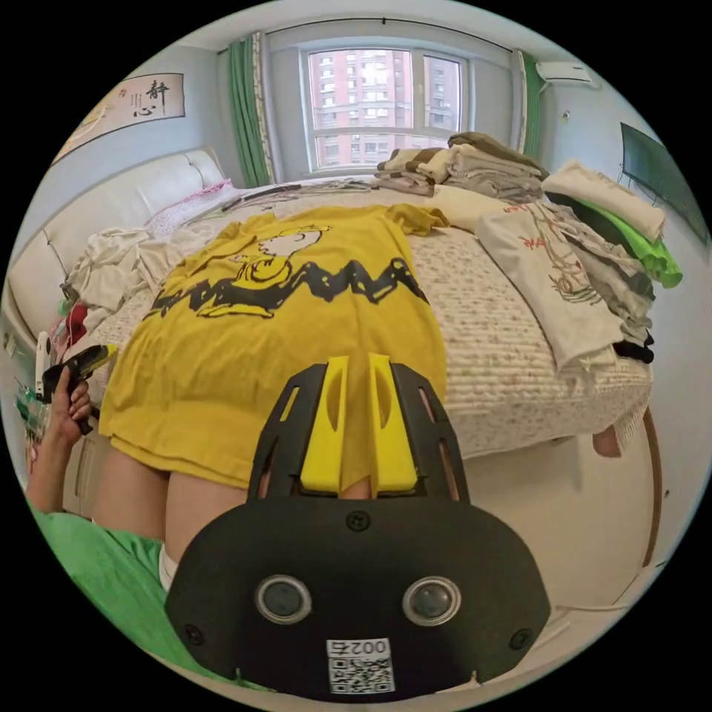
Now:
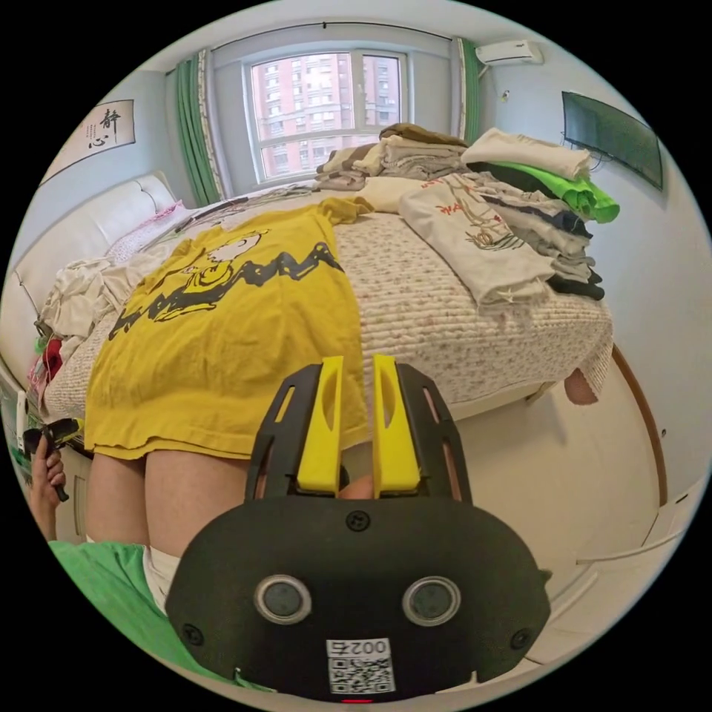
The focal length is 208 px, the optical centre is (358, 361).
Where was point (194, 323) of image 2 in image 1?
[246, 332]
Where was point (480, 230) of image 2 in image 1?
[561, 274]
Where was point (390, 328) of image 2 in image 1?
[474, 383]
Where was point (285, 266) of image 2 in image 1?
[359, 281]
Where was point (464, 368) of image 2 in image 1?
[525, 423]
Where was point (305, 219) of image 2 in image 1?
[373, 223]
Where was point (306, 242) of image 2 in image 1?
[379, 253]
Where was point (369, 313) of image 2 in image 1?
[456, 362]
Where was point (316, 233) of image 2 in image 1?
[389, 243]
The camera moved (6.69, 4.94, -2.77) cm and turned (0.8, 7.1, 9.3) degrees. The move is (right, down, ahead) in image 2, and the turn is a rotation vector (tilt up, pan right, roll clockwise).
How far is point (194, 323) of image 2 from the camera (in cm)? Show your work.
In image 1: (246, 332)
Lens distortion: too large to triangulate
Estimated depth ~ 24.7 cm
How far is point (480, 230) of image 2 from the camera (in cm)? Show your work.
In image 1: (561, 274)
Lens distortion: too large to triangulate
Estimated depth ~ 32.8 cm
